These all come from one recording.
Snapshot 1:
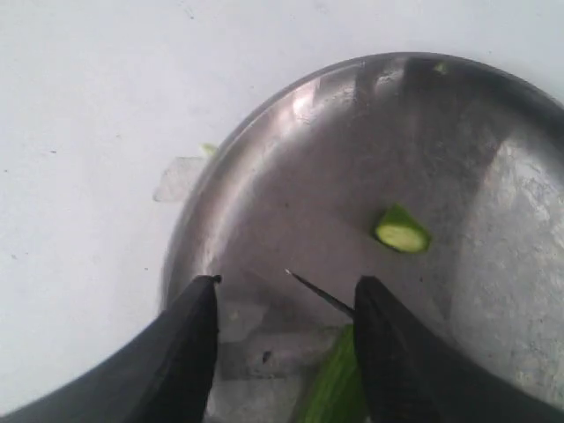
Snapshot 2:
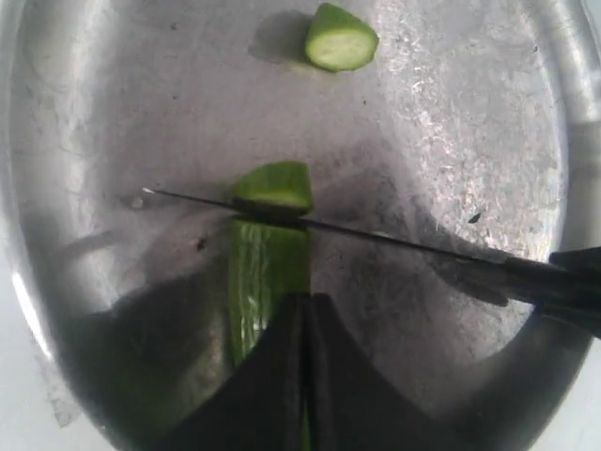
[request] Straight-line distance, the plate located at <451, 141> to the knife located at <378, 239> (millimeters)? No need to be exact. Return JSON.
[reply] {"answer_mm": 54}
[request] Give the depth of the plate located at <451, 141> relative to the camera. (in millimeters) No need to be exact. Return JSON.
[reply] {"answer_mm": 187}
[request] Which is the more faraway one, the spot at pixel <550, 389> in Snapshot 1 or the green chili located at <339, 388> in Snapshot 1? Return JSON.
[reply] {"answer": "spot at pixel <550, 389> in Snapshot 1"}
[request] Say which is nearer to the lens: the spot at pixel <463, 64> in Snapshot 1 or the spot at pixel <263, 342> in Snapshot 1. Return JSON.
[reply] {"answer": "spot at pixel <263, 342> in Snapshot 1"}
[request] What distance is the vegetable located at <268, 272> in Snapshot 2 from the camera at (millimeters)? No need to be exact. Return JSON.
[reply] {"answer_mm": 122}
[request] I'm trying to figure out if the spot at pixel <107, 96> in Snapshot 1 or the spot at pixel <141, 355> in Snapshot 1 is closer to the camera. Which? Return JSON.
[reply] {"answer": "spot at pixel <141, 355> in Snapshot 1"}
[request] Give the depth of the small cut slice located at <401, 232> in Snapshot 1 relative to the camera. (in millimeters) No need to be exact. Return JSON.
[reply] {"answer_mm": 190}
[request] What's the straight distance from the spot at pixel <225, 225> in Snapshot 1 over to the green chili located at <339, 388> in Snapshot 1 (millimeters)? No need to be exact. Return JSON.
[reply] {"answer_mm": 80}
